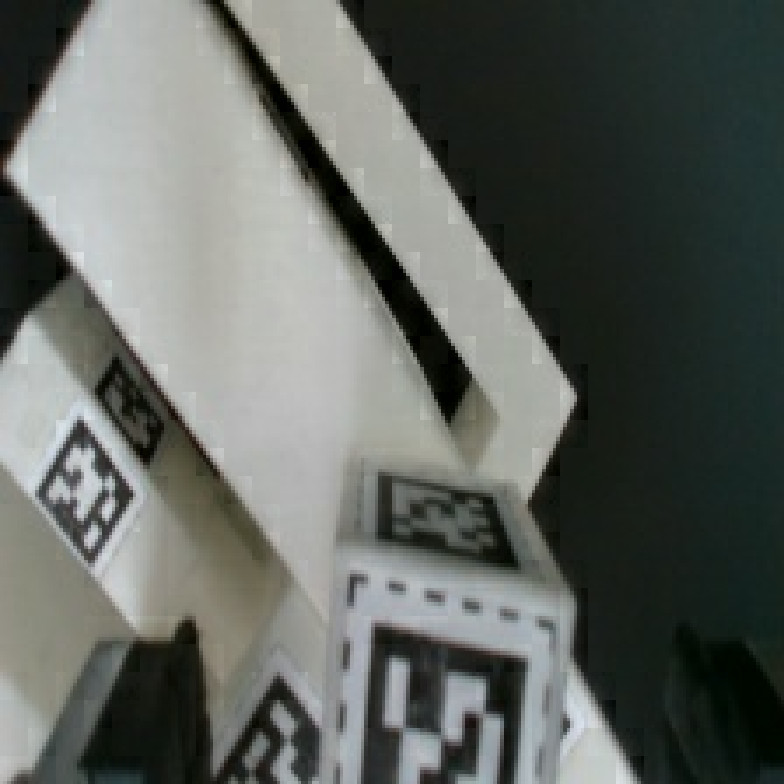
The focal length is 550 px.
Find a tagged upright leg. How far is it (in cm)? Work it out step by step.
Pixel: (449, 631)
Opposite edges: (330, 621), (571, 641)
Apparent span = √((571 − 330)² + (641 − 621)²) = 242 px
Physical span ≈ 2.8 cm
Distance from the camera = focal length × physical span / apparent span = 550 × 2.8 / 242 = 6.4 cm
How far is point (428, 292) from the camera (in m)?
0.169
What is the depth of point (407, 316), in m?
0.198
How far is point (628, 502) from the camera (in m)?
0.229
